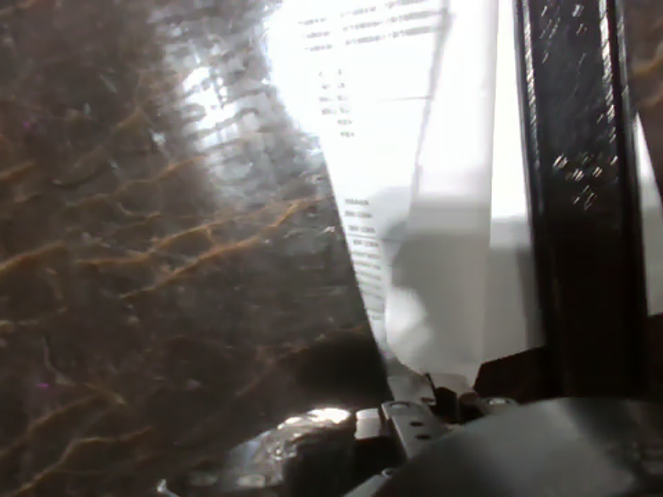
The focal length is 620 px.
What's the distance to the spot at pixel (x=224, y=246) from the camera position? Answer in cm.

Looks like 31.1 cm.

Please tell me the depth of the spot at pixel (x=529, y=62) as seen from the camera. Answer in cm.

The camera is 28.5 cm from the spot at pixel (x=529, y=62).

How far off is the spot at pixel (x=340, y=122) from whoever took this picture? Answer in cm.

The depth is 29.7 cm.

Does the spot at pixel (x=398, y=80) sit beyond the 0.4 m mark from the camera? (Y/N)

N

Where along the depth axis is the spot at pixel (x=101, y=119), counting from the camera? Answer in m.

0.303 m.

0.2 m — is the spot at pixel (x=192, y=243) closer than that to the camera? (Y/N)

N

